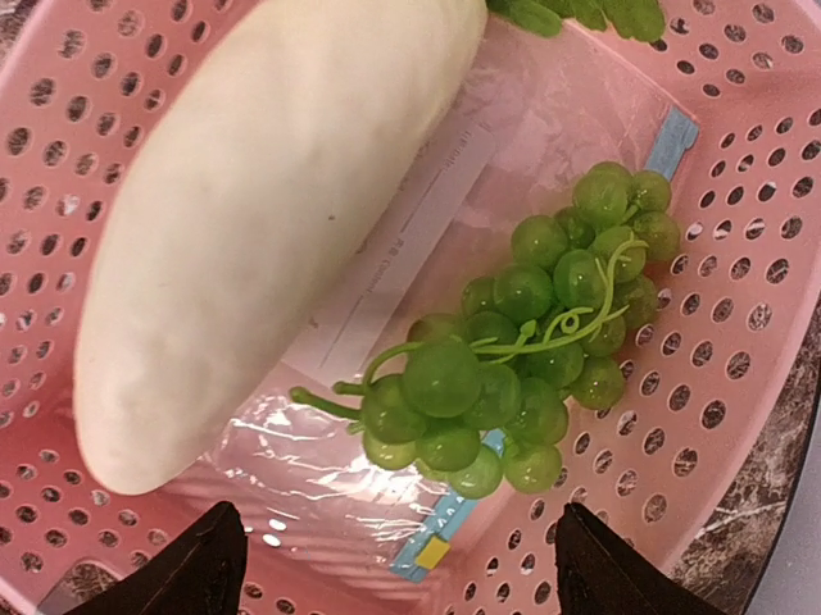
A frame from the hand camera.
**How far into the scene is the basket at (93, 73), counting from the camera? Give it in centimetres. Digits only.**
9.3

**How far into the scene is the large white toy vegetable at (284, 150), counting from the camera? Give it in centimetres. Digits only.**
9.2

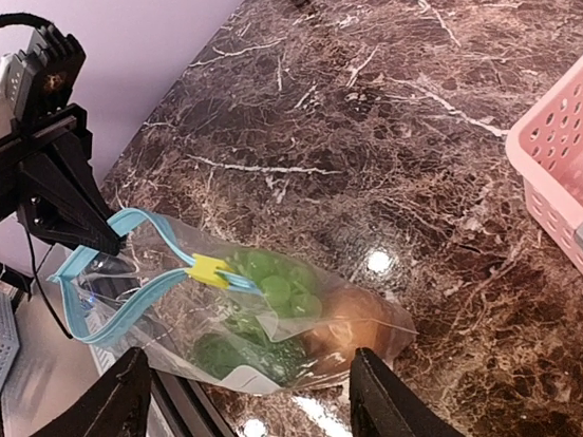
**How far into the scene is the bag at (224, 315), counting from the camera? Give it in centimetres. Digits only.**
17.2

